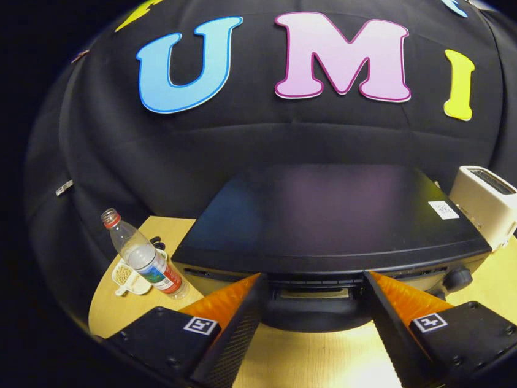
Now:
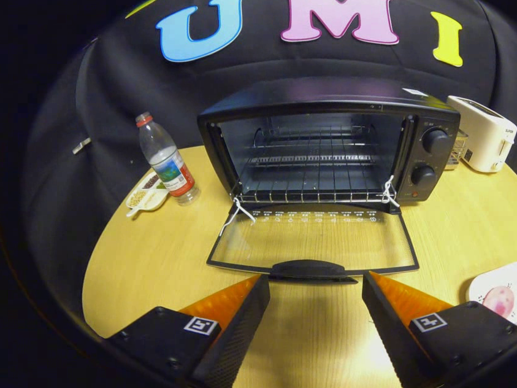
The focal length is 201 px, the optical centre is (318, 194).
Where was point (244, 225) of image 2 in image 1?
hidden
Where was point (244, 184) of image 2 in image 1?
hidden
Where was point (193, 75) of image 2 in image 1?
[174, 132]
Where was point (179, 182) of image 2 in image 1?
[165, 284]
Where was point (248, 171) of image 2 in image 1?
hidden
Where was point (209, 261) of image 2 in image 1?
hidden
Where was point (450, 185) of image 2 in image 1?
hidden
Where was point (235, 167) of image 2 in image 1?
hidden
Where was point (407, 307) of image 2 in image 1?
on the gripper
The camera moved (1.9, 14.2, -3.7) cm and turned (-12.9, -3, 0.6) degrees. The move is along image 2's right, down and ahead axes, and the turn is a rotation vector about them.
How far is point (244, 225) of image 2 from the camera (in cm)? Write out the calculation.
Match in image 1: hidden, so can't triangulate
Depth by eye ≈ 31.3 cm
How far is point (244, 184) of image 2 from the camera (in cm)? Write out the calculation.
Match in image 1: hidden, so can't triangulate
Depth by eye ≈ 30.3 cm
